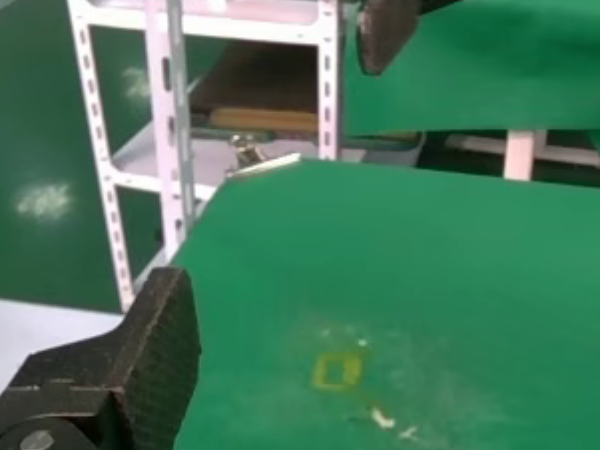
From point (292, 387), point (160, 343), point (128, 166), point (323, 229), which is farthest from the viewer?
point (128, 166)

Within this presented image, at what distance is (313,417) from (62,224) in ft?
5.333

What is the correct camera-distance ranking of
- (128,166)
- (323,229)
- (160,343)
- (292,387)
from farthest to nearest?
1. (128,166)
2. (323,229)
3. (292,387)
4. (160,343)

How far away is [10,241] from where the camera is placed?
78.67 inches

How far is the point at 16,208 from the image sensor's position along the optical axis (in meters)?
2.106

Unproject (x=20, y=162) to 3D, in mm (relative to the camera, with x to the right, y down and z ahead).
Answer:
(-688, -157, 2275)

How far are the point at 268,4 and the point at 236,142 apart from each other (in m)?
0.273

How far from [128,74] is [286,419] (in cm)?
225.3

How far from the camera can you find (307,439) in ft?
1.674

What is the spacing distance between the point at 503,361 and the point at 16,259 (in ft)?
5.138

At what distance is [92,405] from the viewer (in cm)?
12.0

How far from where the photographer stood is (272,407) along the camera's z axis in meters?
0.532

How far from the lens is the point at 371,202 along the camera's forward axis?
72.5cm

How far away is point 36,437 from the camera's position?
11.1cm

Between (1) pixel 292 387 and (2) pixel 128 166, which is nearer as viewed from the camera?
(1) pixel 292 387

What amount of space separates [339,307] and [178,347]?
1.532 ft

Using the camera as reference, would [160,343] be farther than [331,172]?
No

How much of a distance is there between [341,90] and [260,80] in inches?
16.19

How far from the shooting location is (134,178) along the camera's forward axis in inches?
59.57

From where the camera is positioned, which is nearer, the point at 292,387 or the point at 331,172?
the point at 292,387

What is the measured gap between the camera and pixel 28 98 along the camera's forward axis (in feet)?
8.426

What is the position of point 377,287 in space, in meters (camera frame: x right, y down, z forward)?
(0.058, 0.046, 0.629)

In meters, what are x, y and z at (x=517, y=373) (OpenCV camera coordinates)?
(0.142, 0.097, 0.550)
